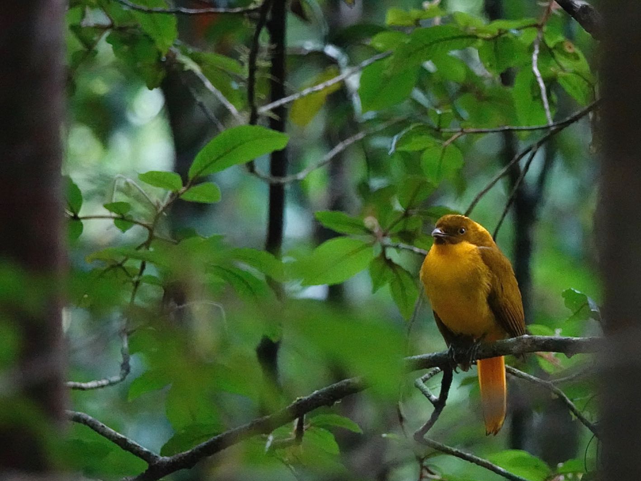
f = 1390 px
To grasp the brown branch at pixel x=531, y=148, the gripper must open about 0.5 cm.
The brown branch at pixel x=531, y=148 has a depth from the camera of 128.5 cm.
